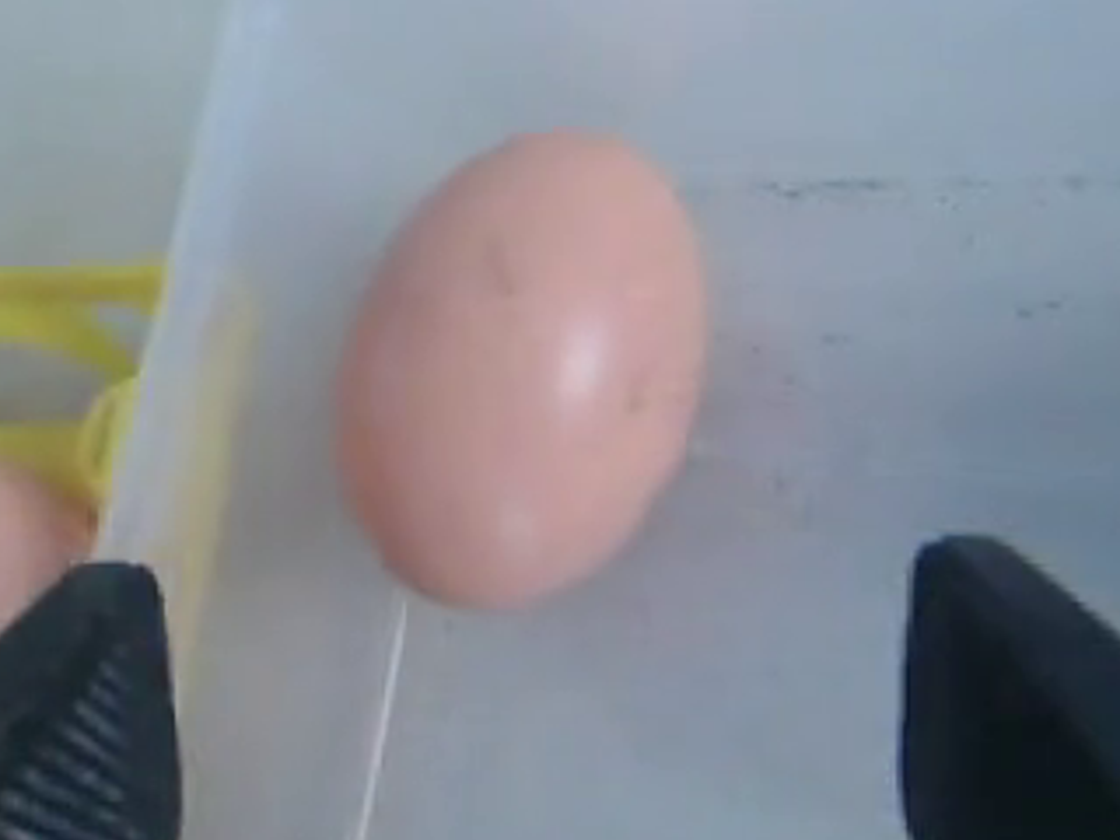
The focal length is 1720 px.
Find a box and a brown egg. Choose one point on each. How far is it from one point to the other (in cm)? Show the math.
Box: pixel (1065, 180), depth ≈ 21.4 cm
Brown egg: pixel (523, 372), depth ≈ 18.6 cm
Difference in the image plane ≈ 7.1 cm
Depth difference = 21.4 - 18.6 = 2.8 cm
Straight-line distance = sqrt(difference in the image plane^2 + depth difference^2) = sqrt(7.1^2 + 2.8^2) = 7.6 cm
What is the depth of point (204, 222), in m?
0.193
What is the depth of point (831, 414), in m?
0.217
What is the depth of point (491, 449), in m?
0.185
